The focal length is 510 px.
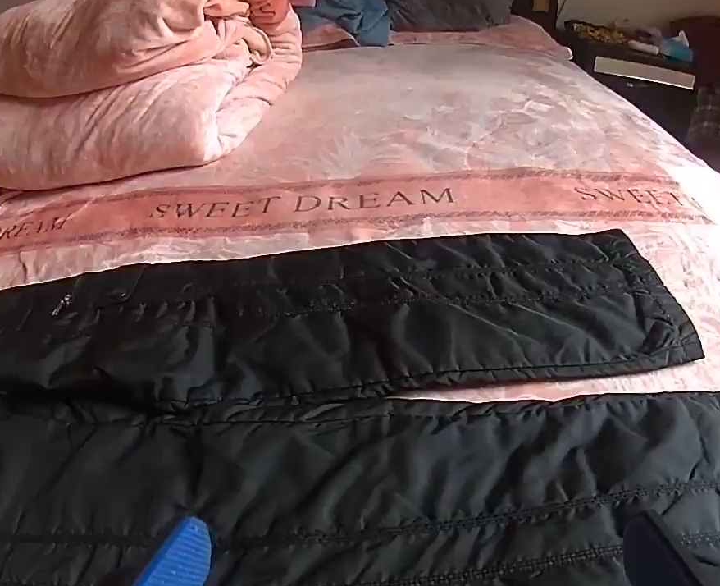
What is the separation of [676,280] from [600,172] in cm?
26.4

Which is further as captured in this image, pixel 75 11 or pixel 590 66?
pixel 590 66

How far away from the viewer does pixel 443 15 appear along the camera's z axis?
1449mm

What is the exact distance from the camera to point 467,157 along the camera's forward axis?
2.391 feet

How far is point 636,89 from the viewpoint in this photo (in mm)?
1553

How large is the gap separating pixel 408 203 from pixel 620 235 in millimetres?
259

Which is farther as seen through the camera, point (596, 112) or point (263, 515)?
point (596, 112)

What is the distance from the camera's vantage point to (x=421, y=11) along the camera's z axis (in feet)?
4.770

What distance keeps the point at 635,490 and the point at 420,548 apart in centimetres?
15.1

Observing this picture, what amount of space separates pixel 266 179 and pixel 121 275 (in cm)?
27.1

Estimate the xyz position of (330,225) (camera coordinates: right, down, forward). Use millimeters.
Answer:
(-35, -80, 594)

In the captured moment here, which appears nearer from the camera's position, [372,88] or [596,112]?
[596,112]

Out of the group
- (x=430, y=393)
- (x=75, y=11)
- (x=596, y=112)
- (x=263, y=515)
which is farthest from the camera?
(x=596, y=112)

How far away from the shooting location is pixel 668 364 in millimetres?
385

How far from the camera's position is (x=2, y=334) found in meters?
0.460

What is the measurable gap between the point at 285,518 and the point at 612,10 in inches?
85.89

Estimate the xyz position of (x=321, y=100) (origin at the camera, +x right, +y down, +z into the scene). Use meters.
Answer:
(-0.086, -0.398, 0.987)

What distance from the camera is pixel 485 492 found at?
305 mm

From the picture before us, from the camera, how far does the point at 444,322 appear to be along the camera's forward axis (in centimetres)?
42.3

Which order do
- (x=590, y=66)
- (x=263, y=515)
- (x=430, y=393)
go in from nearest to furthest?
(x=263, y=515) < (x=430, y=393) < (x=590, y=66)

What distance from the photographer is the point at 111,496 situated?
32.3 centimetres

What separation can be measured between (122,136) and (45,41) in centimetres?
27.9

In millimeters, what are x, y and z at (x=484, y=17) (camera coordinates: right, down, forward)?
(372, -923, 1448)
